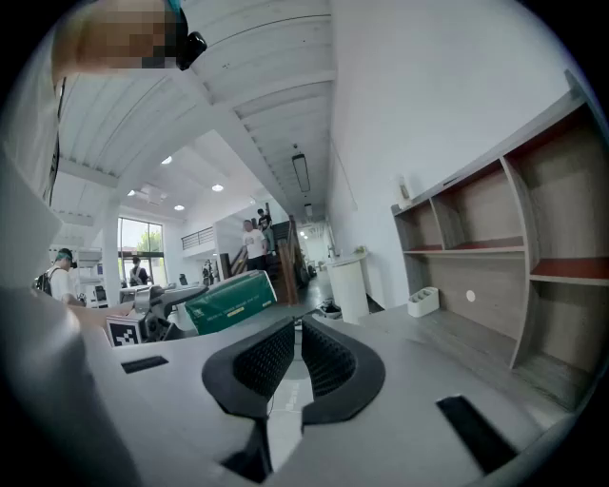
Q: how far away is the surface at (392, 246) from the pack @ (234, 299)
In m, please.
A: About 1.20m
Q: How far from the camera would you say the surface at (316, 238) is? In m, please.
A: About 5.30m
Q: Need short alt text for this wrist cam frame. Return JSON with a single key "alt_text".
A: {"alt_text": "Fisheye view past black gripper fingers into a bright white room with a wooden shelf unit on the right and people in the background"}
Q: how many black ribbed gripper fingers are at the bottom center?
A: two
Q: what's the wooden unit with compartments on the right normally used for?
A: storing or displaying items
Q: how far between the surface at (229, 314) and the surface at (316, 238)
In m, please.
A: About 5.12m
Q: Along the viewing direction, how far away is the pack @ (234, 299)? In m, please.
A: About 0.23m
